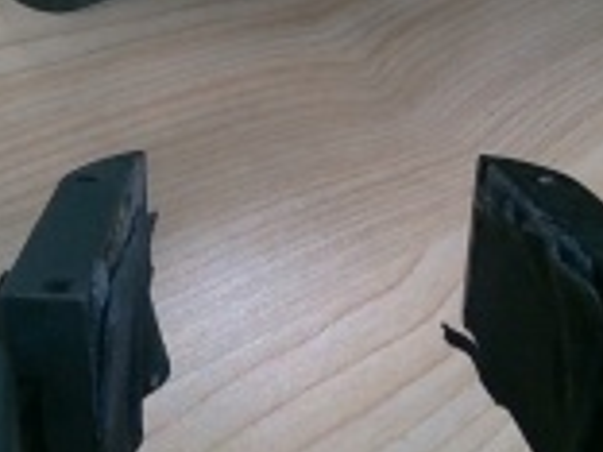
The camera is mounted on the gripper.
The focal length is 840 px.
In camera coordinates, the point at (512, 171) has a depth of 101 millimeters.
Along the camera's viewing axis, the point at (160, 403) is 158 millimeters out.
The distance of the point at (13, 102) from the point at (160, 403) is about 69 millimeters.
The photo places the point at (349, 345) at a depth of 177 millimeters.
From the point at (199, 121) to the point at (485, 303) it is 99 millimeters.
The estimated depth of the point at (311, 67) from the camera is 202 millimeters.
The point at (311, 67) and the point at (349, 345) are 68 millimeters apart.
